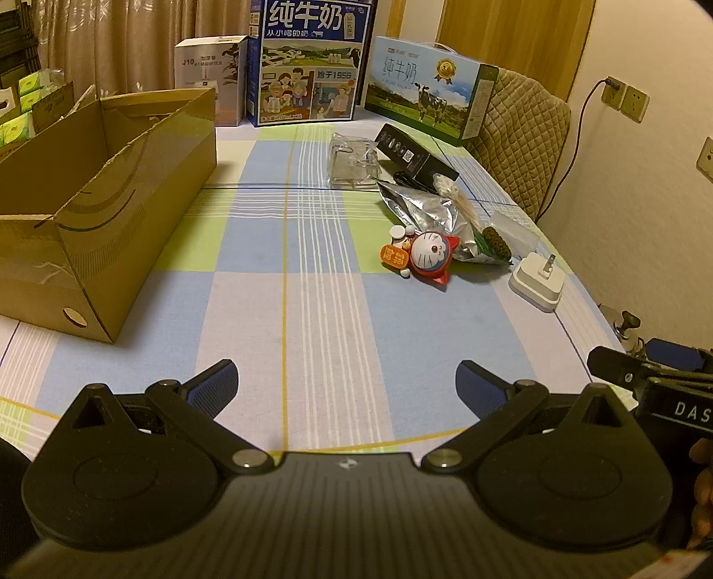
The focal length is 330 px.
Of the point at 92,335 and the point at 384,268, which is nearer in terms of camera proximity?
the point at 92,335

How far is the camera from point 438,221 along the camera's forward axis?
0.39 m

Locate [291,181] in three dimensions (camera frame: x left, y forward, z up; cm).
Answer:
(8.5, 46.3, 14.8)

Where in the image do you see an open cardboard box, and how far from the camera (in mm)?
(88, 209), 174 mm

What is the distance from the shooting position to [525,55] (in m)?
0.71

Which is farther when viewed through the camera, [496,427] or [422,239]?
[422,239]

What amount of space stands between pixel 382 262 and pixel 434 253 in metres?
0.06

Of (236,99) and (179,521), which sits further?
(236,99)

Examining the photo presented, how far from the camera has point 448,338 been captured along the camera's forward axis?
11.63 inches

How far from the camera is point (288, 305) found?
0.987 feet

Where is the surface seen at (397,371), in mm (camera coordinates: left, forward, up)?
(-40, 265, -73)

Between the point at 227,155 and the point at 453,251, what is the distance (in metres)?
0.40

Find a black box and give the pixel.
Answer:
[414,153]

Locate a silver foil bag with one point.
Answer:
(428, 214)

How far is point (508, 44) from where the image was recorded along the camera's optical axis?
0.69 meters

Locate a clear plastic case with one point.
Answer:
(352, 162)

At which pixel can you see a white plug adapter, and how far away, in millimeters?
[538,281], 339 millimeters

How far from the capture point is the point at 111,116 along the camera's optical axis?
1.192 ft

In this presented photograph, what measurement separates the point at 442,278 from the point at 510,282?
9.4 centimetres

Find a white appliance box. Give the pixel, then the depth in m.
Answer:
[209, 76], 0.498 m

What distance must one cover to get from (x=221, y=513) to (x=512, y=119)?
1.07 m

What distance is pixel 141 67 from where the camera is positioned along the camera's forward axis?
1.04 meters

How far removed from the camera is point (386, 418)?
0.766ft
